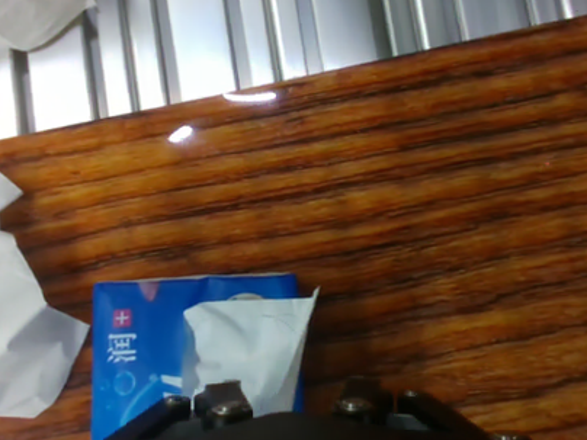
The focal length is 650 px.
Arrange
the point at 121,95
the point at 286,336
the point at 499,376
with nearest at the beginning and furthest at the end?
the point at 286,336 < the point at 499,376 < the point at 121,95

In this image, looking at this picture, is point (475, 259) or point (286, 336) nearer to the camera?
point (286, 336)

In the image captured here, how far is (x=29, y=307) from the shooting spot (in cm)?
31.2

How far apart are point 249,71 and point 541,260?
0.184 m

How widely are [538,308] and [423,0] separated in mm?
176

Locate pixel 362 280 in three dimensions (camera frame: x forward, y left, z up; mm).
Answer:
(340, -36, -32)

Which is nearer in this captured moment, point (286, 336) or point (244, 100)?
point (286, 336)

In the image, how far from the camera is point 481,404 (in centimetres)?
33.1

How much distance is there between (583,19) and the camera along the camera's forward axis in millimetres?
353

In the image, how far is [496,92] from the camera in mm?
349

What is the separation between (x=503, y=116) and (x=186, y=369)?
0.207 metres

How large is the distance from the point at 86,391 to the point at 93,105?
0.150 m

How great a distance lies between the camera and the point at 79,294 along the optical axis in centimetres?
34.4

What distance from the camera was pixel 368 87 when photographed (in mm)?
352

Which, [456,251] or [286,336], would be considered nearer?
[286,336]

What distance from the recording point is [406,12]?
358mm

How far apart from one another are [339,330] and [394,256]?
0.157 feet

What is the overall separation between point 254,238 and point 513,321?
139mm

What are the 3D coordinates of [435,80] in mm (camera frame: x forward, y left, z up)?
(351, -76, 75)

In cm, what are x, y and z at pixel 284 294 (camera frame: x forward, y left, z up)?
(29.7, 0.4, -3.3)

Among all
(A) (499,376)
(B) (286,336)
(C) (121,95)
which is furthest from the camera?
(C) (121,95)

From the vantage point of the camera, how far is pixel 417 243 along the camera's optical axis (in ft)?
1.121

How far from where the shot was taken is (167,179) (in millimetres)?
349
